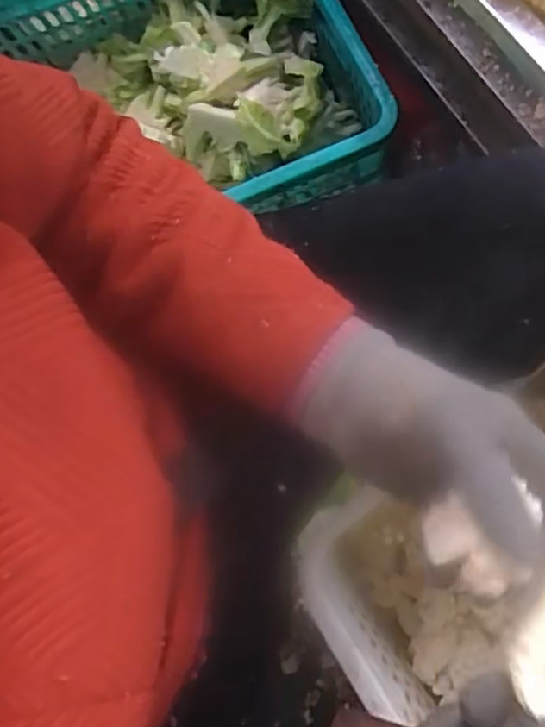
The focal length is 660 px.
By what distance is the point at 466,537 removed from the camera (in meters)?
0.309

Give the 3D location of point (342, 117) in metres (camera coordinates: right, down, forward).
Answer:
(0.086, -0.310, 0.774)

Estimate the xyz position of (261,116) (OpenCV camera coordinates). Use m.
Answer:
(-0.011, -0.273, 0.693)

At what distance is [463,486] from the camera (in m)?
0.290

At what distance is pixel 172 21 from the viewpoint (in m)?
0.762

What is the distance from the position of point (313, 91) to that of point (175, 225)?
0.433 metres

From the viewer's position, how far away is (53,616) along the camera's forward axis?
9.02 inches

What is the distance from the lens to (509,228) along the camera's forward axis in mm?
388

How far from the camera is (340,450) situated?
1.134 feet

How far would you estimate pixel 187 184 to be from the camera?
1.194 ft

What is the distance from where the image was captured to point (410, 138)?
75.1cm

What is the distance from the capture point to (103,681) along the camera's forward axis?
0.235 meters

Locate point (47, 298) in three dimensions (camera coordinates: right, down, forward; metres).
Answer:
(-0.071, -0.026, 0.243)
